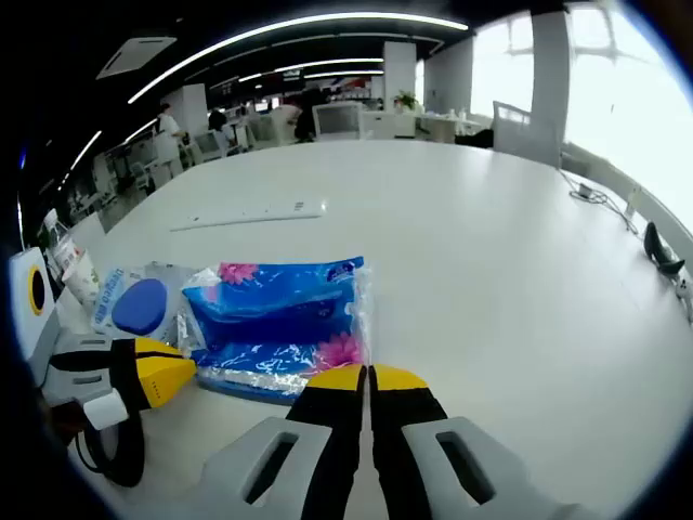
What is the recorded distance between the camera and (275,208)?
32.5 cm

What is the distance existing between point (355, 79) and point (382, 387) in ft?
19.99

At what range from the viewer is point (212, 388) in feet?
0.40

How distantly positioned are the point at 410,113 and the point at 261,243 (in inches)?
123.84

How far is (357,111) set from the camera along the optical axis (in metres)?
1.73

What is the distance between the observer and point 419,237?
0.837ft

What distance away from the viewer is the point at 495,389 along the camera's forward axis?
0.390 ft

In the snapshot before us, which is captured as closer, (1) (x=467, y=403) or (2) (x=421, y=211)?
(1) (x=467, y=403)

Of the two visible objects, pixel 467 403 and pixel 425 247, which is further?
pixel 425 247

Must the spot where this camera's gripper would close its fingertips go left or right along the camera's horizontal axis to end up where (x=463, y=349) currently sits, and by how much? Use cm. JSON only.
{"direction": "right", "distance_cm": 6.3}

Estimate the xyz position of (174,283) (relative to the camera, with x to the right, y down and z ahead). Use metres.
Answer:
(-0.201, 0.021, 0.186)

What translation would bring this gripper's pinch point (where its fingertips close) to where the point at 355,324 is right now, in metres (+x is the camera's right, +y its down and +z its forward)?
(-0.015, -0.020, 0.004)

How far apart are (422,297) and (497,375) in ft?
0.30

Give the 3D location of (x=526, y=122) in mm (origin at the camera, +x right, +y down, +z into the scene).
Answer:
(822, -700, 751)

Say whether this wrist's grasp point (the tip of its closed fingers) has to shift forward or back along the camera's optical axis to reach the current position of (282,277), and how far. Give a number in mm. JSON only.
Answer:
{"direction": "forward", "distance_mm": 43}

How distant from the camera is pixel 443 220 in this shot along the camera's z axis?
0.28m

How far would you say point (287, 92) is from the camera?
2.35 meters

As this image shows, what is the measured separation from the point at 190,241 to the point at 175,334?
190 mm

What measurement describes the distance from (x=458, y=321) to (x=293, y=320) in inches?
4.84

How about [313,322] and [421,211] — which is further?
[421,211]

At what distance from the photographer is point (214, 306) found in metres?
0.14

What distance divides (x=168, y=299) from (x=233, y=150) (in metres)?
3.00

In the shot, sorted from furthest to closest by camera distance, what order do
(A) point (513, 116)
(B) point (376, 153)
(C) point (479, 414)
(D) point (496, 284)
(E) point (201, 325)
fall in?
(A) point (513, 116) → (B) point (376, 153) → (D) point (496, 284) → (E) point (201, 325) → (C) point (479, 414)

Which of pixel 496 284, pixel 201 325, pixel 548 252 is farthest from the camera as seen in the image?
pixel 548 252

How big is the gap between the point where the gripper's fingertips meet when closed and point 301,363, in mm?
49

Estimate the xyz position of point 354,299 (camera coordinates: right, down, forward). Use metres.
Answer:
(-0.004, 0.021, 0.132)

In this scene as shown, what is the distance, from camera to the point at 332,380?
0.09 metres
